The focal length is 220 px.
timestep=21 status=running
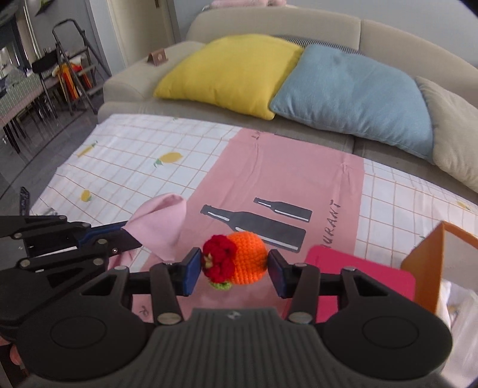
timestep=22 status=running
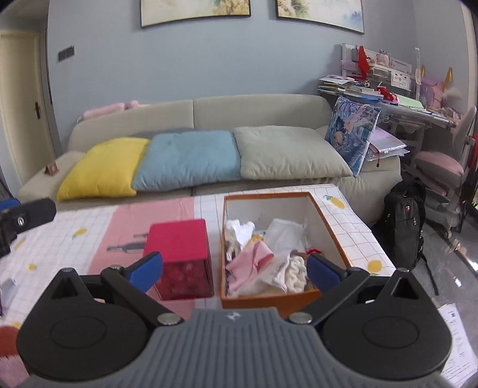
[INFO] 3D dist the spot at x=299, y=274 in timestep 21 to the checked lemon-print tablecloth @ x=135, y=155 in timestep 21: 51.7 centimeters.
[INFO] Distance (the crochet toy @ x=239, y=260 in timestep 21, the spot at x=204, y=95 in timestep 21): 54.7 centimeters.
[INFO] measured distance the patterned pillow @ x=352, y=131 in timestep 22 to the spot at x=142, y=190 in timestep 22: 92.7 centimeters.
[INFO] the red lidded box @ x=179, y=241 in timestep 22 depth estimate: 40.0 centimeters.
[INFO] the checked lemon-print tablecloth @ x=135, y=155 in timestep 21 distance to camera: 50.6 centimeters.
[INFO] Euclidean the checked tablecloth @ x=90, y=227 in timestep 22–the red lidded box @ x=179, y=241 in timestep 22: 45.7 centimeters.
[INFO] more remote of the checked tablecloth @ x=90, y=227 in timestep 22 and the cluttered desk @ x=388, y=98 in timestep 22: The cluttered desk.
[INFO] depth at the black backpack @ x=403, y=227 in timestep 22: 78.1 centimeters.
